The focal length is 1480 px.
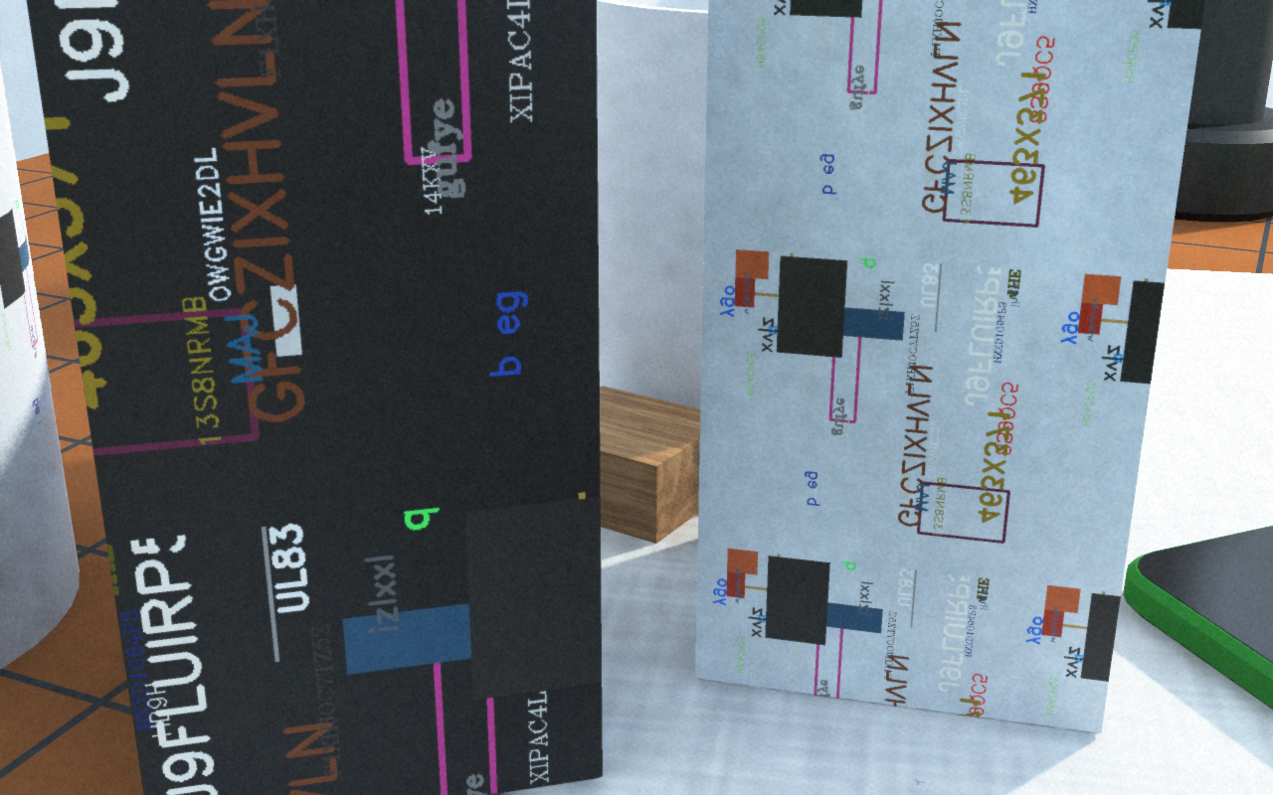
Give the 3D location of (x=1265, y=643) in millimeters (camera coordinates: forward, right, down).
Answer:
(263, 112, 44)

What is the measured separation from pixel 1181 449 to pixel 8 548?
265 mm

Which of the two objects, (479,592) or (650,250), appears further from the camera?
(650,250)

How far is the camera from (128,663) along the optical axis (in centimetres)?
21.1

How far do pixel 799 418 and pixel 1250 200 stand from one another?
0.39 metres

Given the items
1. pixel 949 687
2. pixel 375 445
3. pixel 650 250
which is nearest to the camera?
pixel 375 445

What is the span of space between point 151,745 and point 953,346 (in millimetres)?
135

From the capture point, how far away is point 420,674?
22.3 cm

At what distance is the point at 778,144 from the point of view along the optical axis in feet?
0.74

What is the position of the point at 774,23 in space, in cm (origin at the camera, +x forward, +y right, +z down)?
(22.0, 2.1, -5.6)

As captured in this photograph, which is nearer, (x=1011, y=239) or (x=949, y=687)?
(x=1011, y=239)

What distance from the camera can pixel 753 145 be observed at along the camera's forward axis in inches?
8.97

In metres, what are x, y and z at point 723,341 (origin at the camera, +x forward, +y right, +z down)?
(0.241, 0.014, -0.009)

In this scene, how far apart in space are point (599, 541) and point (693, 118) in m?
0.13

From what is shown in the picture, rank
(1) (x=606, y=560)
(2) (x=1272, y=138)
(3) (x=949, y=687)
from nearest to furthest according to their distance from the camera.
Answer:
(3) (x=949, y=687) → (1) (x=606, y=560) → (2) (x=1272, y=138)

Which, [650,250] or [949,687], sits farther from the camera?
[650,250]

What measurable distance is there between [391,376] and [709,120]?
0.212ft

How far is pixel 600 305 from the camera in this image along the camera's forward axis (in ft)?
1.17

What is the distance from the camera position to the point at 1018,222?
222 mm

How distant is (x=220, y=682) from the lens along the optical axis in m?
0.22

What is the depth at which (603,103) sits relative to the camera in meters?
0.34

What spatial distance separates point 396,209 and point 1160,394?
0.871 ft

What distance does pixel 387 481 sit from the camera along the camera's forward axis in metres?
0.21
